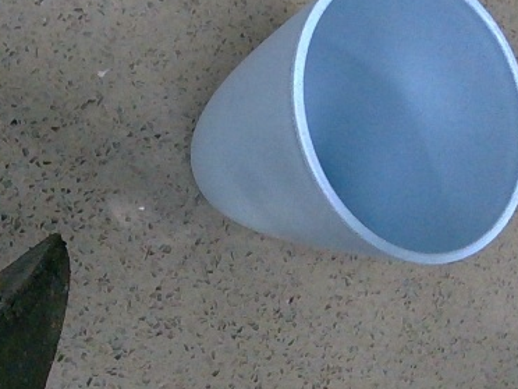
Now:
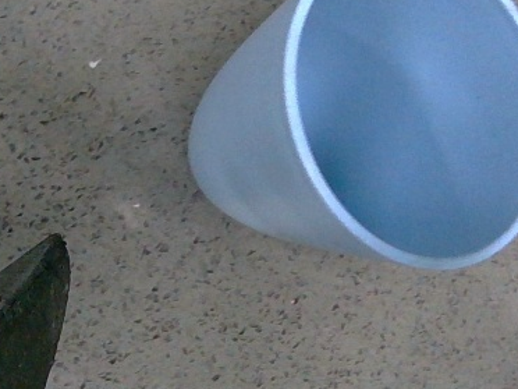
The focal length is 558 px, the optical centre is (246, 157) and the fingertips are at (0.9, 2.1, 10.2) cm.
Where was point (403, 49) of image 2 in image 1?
[396, 64]
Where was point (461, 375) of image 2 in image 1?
[446, 373]
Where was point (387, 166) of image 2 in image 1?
[382, 171]
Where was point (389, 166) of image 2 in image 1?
[383, 171]
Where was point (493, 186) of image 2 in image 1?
[477, 190]
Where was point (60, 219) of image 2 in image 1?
[69, 221]
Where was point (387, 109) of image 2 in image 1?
[381, 119]
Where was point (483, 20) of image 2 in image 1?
[469, 38]
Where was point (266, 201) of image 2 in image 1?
[270, 202]
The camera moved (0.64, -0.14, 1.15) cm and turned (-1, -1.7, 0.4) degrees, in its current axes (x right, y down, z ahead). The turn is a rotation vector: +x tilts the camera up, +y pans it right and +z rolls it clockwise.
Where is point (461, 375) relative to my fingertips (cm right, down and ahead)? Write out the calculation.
Match in image 1: (446, 373)
Lens distortion: small
With the camera's turn undone = (446, 373) rotated by (1, 1.7, -0.4) degrees = (465, 363)
Disparity in y = 363 − 375 = -12 px
Pixels from centre = 363 − 157 = 206 px
Depth = (focal length × move down − pixels from centre × move ahead) / disparity = (558 × (-0.14) − 206 × 1.15) / (-12) = (-78.12 − 236.9) / (-12) = -315.02 / (-12) = 26.3 cm
Right of the camera = (x − centre x) × depth / focal length = (461 − 246) × 26.3 / 558 = 10.1 cm
Down from the camera = (y − centre y) × depth / focal length = (375 − 157) × 26.3 / 558 = 10.3 cm
Offset = (right, down, depth) − fingertips = (10.1, 10.3, 26.3) − (0.9, 2.1, 10.2) = (9.2, 8.2, 16.1) cm
If I closed now, would that point be between the fingertips? no
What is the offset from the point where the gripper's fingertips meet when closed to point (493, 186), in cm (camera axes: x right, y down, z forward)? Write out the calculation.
Match in image 1: (477, 190)
Lens distortion: small
With the camera's turn undone = (477, 190) rotated by (1, 1.7, -0.4) degrees = (497, 179)
Disparity in y = 179 − 186 = -7 px, too small to triangulate
Estimated depth ≈ 14.4 cm
Right of the camera = (x − centre x) × depth / focal length = (493 − 246) × 14.4 / 558 = 6.4 cm
Down from the camera = (y − centre y) × depth / focal length = (186 − 157) × 14.4 / 558 = 0.7 cm
Offset = (right, down, depth) − fingertips = (6.4, 0.7, 14.4) − (0.9, 2.1, 10.2) = (5.5, -1.4, 4.2) cm
If I closed now, would that point be between the fingertips? no
